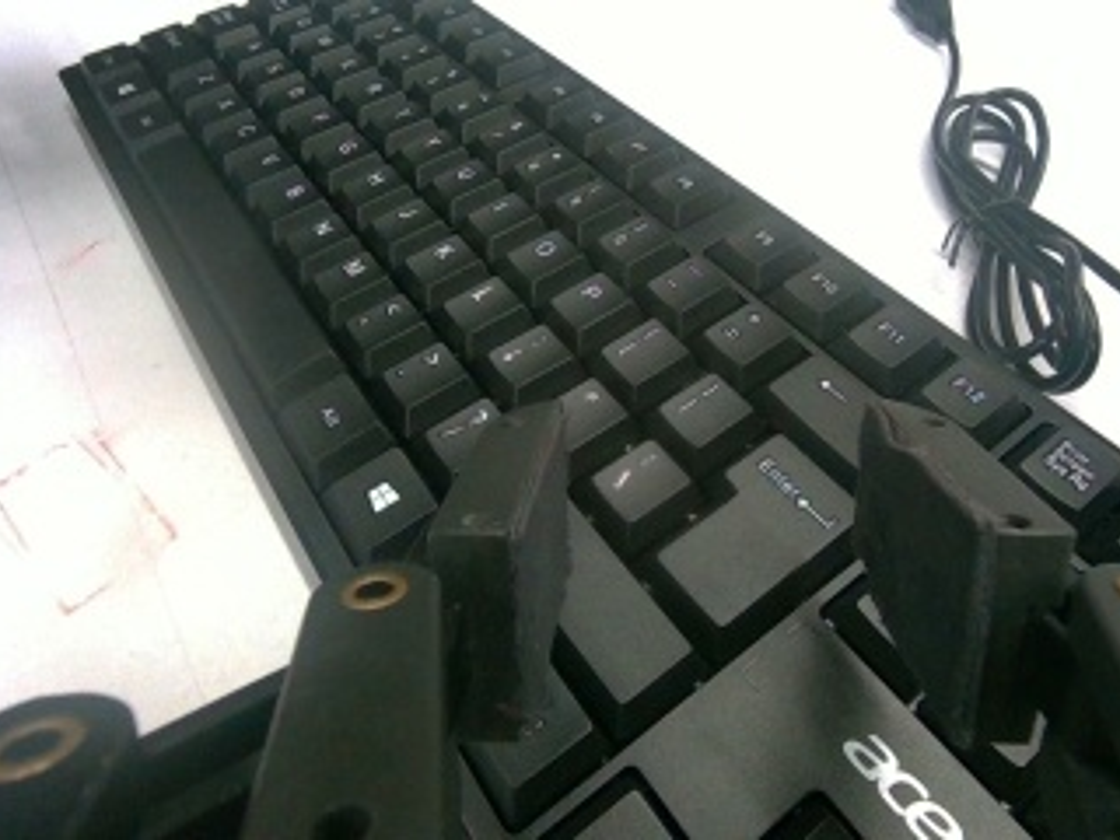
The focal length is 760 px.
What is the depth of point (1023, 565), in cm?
6.8
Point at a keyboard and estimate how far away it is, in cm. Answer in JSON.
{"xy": [453, 250], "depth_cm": 17.6}
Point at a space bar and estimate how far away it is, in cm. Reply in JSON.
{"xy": [288, 358], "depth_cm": 16.0}
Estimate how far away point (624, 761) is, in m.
0.11
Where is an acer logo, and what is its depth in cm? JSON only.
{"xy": [873, 757], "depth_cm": 11.0}
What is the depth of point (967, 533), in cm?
7.0
